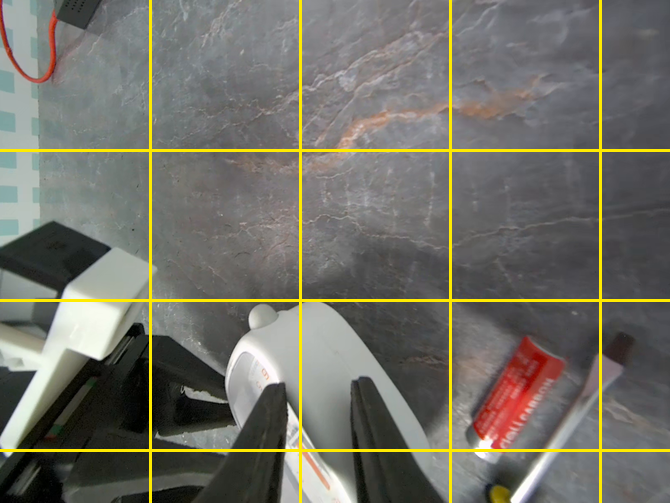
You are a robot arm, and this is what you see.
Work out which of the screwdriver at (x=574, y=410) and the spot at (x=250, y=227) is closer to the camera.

screwdriver at (x=574, y=410)

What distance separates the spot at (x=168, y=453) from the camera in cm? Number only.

13.1

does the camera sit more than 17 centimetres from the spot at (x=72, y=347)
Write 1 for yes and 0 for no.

0

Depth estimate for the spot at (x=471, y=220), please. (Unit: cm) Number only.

11.9

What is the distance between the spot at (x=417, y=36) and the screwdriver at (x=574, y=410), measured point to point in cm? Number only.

15.0

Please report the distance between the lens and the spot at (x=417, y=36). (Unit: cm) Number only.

12.2

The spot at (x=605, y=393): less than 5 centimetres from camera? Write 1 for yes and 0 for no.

0

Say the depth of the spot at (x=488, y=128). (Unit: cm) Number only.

11.3

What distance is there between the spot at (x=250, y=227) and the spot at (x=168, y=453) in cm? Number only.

12.1

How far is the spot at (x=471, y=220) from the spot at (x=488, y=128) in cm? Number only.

3.4

